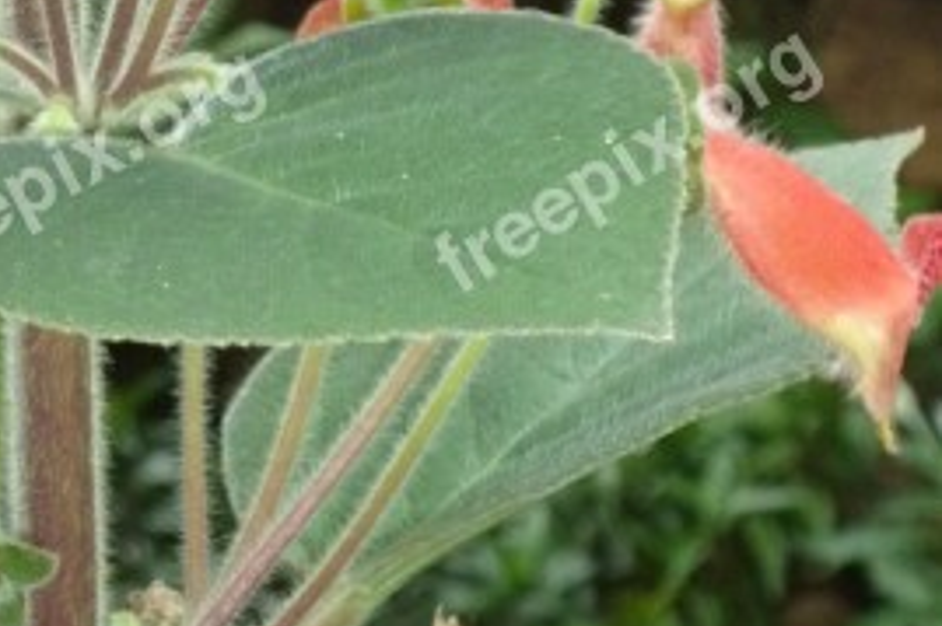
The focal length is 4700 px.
The red flower bud @ x=817, y=260 width? (Unit: centimeters) Number only.
=> 1
So how far away from us is the red flower bud @ x=817, y=260 in this picture? (Unit: centimeters) Number only.
=> 42
camera to the large green leaf @ x=330, y=194 distance pls
(Unit: centimeters) Number only.
=> 38
